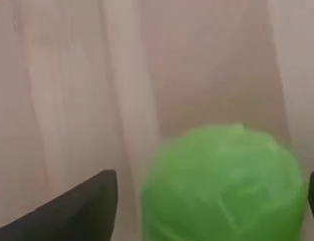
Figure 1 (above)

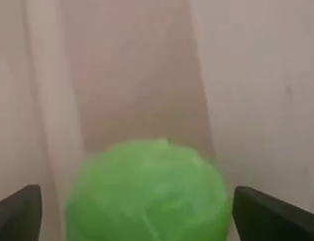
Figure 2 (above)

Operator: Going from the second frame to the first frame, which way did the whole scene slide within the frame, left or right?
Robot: right
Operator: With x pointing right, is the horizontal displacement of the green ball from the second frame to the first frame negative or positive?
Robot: positive
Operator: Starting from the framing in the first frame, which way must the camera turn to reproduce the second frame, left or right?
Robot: right
